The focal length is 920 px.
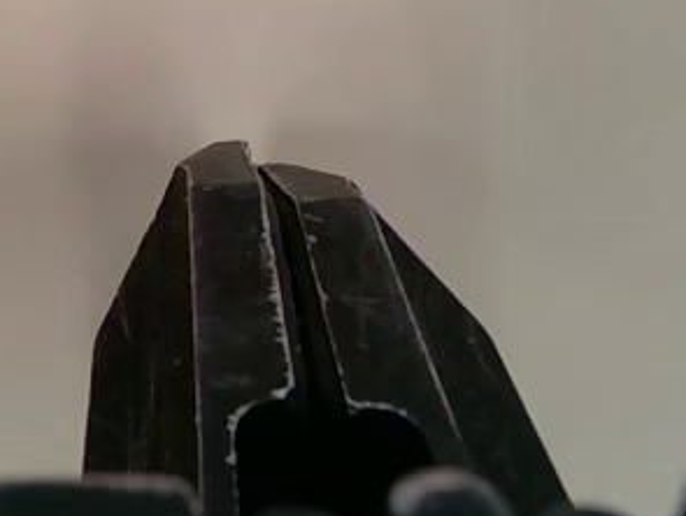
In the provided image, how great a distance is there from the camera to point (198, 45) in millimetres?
111

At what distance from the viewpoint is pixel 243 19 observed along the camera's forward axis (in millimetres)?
112

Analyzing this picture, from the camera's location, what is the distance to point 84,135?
109mm

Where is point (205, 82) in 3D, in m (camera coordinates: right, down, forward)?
(-0.017, -0.022, 0.111)

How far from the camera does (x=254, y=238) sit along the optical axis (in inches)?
2.94

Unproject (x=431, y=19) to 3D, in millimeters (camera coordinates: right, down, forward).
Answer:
(11, -29, 114)

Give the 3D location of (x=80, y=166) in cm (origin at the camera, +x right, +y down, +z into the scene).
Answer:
(-3.2, -1.1, 10.9)

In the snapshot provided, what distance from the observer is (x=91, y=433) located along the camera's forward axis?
64 mm

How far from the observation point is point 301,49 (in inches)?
4.42

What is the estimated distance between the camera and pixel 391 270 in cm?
7.5

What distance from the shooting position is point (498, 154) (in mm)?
113

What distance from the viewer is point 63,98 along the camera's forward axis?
0.110 meters
